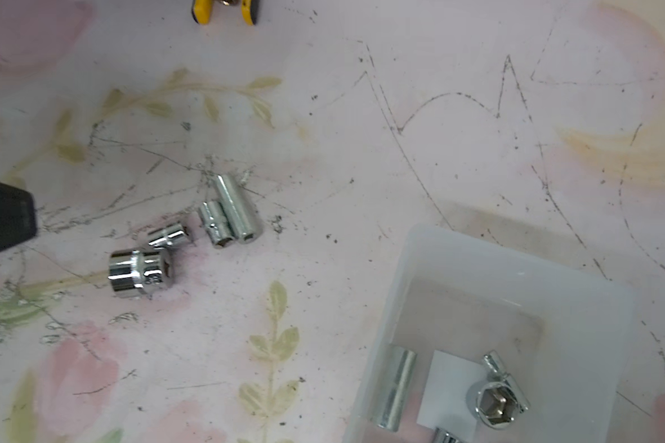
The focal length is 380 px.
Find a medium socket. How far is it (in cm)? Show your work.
Pixel: (241, 216)
Edges: (223, 173), (250, 240)
Size in pixels = sqrt((250 - 223)^2 + (240 - 173)^2) = 72 px
Physical size: about 5.2 cm
Distance from the camera = focal length * physical size / size in pixels = 380 * 5.2 / 72 = 27.4 cm
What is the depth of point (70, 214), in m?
0.298
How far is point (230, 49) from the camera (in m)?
0.315
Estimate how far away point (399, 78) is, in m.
0.295
